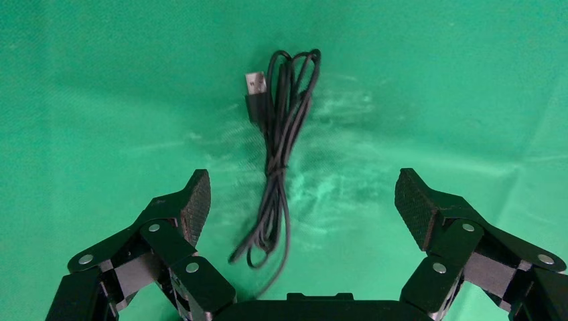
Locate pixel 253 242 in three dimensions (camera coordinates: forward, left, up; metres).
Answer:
(0.210, 0.023, -0.057)

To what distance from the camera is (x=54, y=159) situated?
0.176 metres

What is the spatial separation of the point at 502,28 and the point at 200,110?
21.8cm

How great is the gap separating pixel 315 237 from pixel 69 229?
0.546 ft

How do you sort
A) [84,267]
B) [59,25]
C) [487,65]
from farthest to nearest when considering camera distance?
[487,65]
[59,25]
[84,267]

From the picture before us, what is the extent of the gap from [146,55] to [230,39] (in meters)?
0.050

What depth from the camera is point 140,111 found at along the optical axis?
17.7cm

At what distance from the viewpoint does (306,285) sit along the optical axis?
0.232 metres

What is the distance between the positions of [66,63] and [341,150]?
17.5 centimetres

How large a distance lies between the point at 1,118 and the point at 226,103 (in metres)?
0.127

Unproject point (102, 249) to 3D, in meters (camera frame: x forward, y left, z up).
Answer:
(0.092, 0.058, -0.027)

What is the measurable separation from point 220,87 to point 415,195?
0.419 feet

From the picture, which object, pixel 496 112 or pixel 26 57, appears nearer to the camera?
pixel 26 57

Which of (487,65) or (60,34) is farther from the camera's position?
(487,65)

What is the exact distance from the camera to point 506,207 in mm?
249

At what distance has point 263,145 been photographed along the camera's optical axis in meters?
0.196

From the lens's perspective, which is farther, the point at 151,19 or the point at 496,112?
the point at 496,112

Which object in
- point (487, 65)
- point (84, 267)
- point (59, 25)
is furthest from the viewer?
point (487, 65)

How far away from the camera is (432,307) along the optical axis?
0.222 ft

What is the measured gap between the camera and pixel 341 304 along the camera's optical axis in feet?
0.222

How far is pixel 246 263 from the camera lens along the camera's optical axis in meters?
0.217

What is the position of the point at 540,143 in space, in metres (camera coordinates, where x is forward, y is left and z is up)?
(0.238, -0.209, 0.017)

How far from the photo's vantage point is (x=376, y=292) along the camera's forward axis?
0.247 meters
